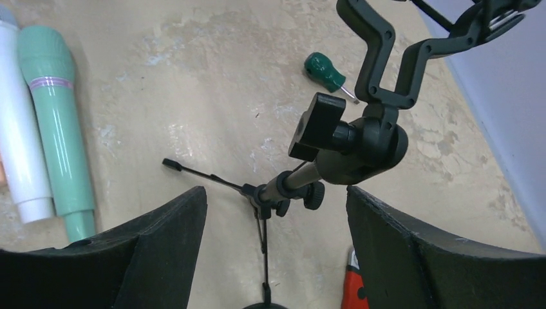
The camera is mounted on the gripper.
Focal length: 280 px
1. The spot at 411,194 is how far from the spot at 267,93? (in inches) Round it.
10 inches or so.
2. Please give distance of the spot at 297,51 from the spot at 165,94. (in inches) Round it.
My estimate is 8 inches.
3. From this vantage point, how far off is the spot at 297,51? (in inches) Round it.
I'd estimate 16 inches.
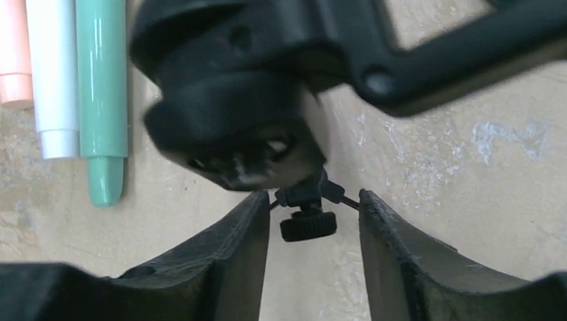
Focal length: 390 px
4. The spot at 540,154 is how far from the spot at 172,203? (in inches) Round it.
11 inches or so.
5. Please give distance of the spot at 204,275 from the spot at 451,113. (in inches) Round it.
My estimate is 11 inches.
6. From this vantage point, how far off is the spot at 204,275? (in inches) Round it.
I'd estimate 3 inches.
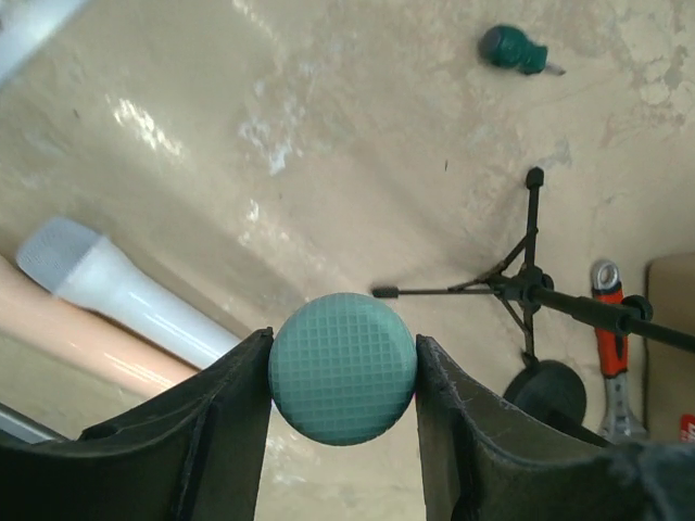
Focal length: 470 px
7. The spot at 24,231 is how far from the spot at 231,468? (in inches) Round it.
12 inches or so.
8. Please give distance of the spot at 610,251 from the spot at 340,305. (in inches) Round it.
My estimate is 18 inches.
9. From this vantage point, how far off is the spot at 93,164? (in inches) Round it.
I'd estimate 13 inches.
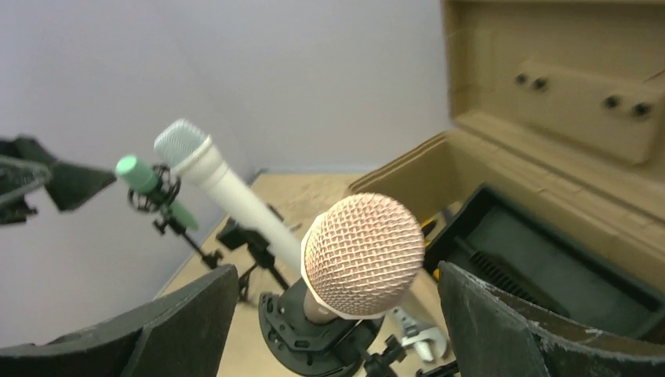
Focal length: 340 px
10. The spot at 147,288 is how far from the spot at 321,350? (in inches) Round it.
32 inches or so.
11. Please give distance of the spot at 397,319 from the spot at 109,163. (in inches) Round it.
My estimate is 29 inches.
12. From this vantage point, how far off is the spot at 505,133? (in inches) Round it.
I'd estimate 20 inches.
